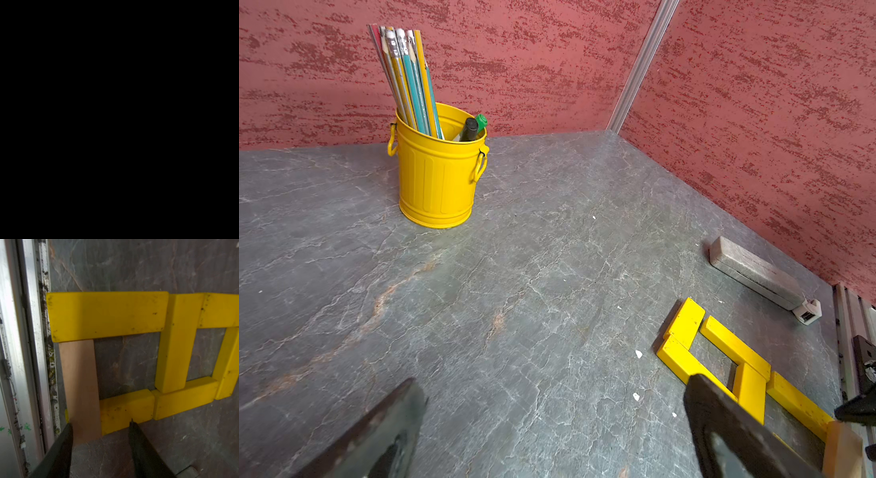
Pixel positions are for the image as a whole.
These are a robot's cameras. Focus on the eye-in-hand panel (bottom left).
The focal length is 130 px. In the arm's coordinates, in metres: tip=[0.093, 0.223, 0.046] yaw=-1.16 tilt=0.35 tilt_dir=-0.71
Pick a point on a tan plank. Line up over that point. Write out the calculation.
Tan plank: at (80, 383)
Spot straight below the gripper: (93, 411)
Offset right in the picture ≈ -0.009 m
Offset up in the picture ≈ 0.026 m
Picture right, in the arm's axes = (cos(yaw), sin(yaw)) = (cos(-1.16), sin(-1.16)) = (0.399, -0.917)
Picture up, in the arm's axes = (-sin(yaw), cos(yaw)) = (0.917, 0.399)
Move = offset right × picture right + offset up × picture up = -0.009 × (0.399, -0.917) + 0.026 × (0.917, 0.399) = (0.020, 0.019) m
Goal = tip + move = (0.093, 0.223) + (0.020, 0.019) = (0.113, 0.242) m
Length of the move = √(0.020² + 0.019²) = 0.028 m
Lined up already (within 0.02 m)? 0.028 ≥ 0.02, so no
